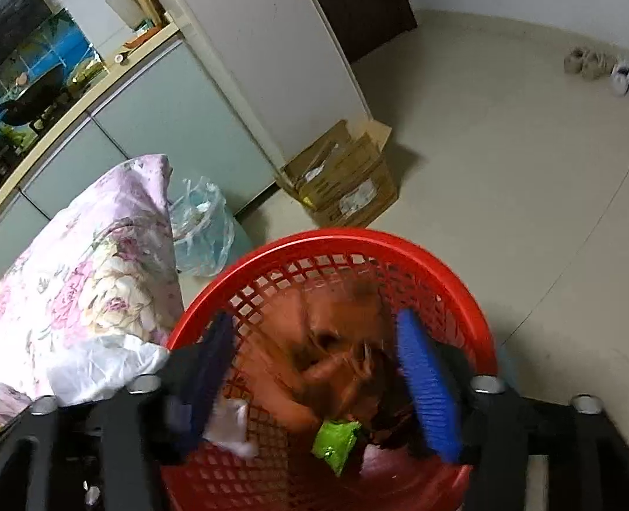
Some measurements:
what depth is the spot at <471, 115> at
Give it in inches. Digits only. 47.1
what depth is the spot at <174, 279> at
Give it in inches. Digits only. 14.4
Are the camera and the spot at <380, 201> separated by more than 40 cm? yep
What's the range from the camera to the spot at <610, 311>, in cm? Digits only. 63.0
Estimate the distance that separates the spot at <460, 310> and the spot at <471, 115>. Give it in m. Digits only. 1.286
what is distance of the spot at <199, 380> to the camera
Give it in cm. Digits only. 8.4
